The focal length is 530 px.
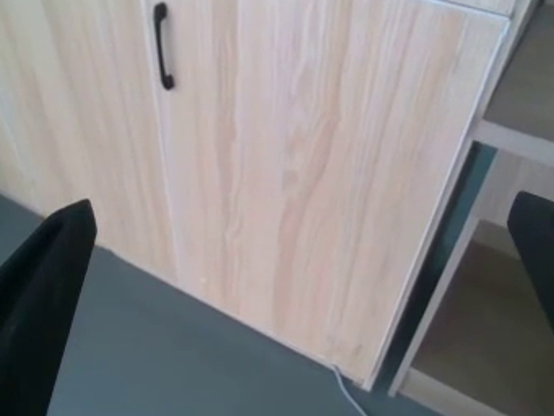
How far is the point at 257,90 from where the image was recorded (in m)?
0.70

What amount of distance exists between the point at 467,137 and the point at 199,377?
744 millimetres

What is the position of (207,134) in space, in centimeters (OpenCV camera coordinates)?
(-10.5, -10.8, 79.9)

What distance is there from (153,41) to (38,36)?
0.25 metres

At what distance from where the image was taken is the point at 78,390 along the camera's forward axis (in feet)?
3.46

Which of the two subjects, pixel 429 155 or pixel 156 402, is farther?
pixel 156 402

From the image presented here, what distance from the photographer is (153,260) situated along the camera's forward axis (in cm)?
112.4

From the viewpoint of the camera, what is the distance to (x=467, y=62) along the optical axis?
0.56 meters

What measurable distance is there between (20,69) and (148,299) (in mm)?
557

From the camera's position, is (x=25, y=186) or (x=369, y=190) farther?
(x=25, y=186)

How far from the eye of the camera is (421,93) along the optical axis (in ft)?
1.97

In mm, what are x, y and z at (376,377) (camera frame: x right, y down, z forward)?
(186, 324, 1002)

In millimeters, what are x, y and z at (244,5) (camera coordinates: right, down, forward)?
(-39, -234, 635)

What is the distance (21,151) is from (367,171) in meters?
0.79

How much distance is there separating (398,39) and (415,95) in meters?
0.06

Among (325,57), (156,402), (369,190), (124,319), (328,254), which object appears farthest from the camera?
(124,319)

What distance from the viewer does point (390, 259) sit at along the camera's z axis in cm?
78.0

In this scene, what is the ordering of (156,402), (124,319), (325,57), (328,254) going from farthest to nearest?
(124,319)
(156,402)
(328,254)
(325,57)

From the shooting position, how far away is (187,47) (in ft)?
2.35

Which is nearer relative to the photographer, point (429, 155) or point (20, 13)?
point (429, 155)

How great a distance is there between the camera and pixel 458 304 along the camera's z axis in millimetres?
1087

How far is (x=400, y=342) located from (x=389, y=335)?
0.14 metres

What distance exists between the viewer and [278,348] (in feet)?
3.73
